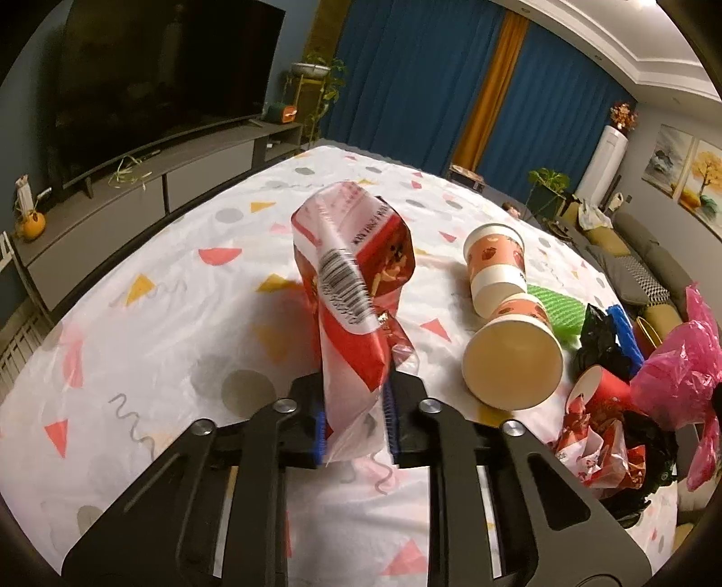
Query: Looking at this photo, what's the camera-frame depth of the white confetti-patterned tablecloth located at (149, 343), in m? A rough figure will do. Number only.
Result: 0.14
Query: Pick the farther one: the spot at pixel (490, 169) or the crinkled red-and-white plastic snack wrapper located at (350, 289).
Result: spot at pixel (490, 169)
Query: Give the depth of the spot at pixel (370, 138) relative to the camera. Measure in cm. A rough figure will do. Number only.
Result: 287
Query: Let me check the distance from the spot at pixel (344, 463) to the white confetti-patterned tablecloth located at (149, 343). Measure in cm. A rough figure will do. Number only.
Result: 15
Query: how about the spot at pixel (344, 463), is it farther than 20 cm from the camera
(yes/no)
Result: no
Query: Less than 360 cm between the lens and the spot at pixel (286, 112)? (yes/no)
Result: yes
